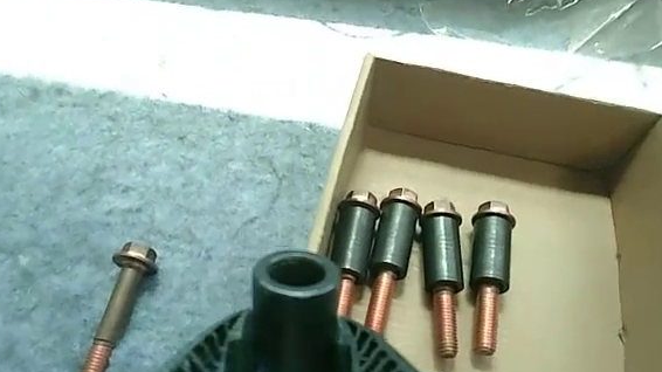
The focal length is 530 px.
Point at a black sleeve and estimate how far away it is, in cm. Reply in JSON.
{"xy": [294, 322], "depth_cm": 10.6}
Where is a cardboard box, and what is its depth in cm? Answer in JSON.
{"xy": [495, 123], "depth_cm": 28.2}
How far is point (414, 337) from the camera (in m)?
0.239
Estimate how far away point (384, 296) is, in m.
0.238
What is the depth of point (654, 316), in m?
0.225
